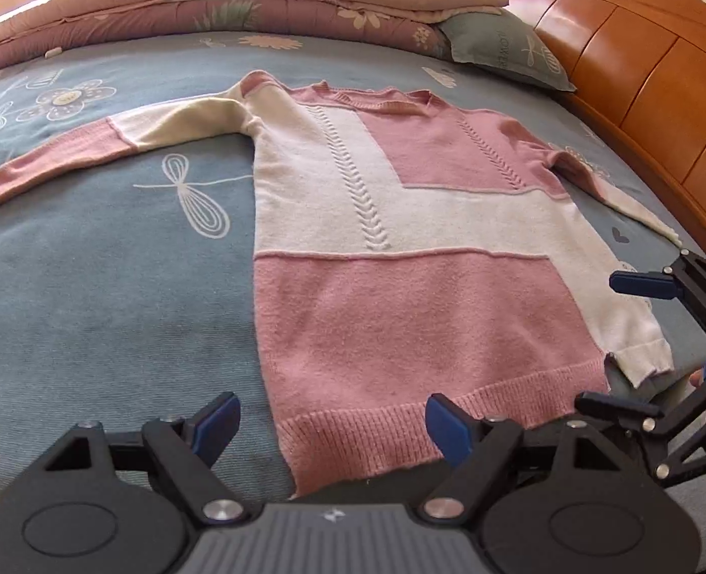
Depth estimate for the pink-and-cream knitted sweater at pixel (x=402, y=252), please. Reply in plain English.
Looks like 30cm.
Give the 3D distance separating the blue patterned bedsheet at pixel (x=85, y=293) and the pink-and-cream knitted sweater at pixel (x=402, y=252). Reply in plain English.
That's roughly 25cm.
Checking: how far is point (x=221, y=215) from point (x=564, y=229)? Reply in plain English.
It's about 38cm.
